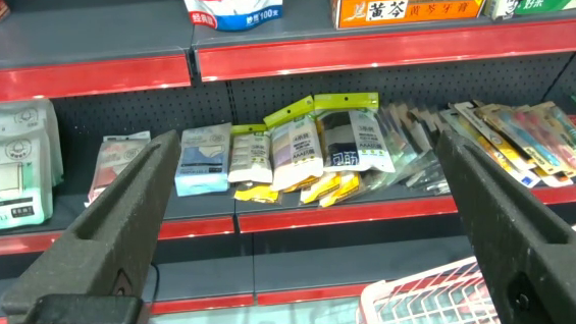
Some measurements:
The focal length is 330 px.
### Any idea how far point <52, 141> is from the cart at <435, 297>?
roughly 1069 millimeters

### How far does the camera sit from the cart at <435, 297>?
roughly 947 millimeters

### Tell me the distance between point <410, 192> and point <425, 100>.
roughly 317 millimeters

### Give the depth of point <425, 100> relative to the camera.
roughly 907 millimeters

